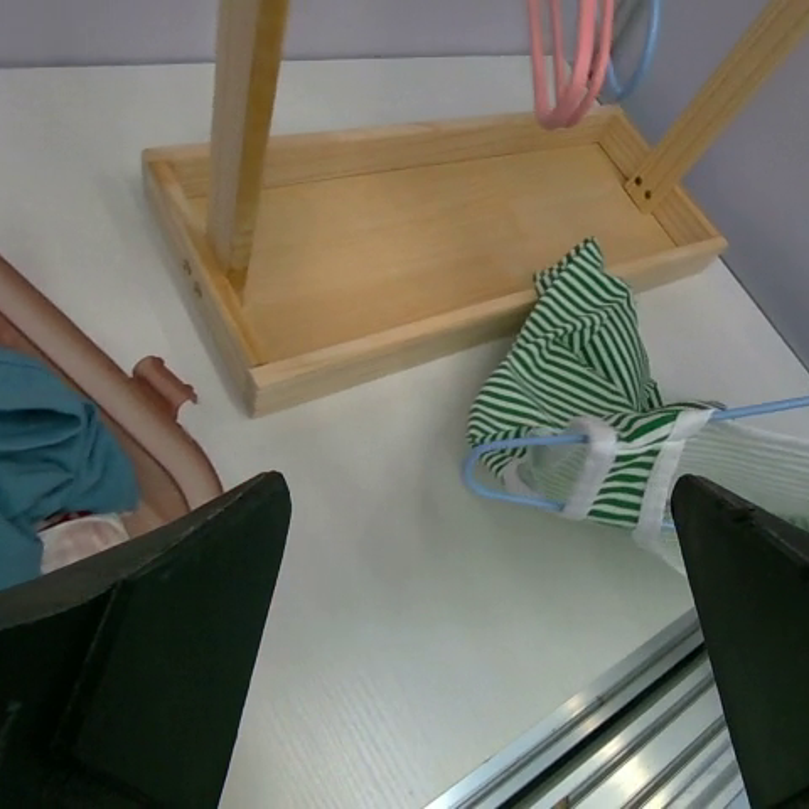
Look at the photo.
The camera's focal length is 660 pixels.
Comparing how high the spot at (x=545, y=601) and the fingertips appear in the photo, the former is lower.
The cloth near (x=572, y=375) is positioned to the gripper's right.
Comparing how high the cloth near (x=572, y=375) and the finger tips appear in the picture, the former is higher.
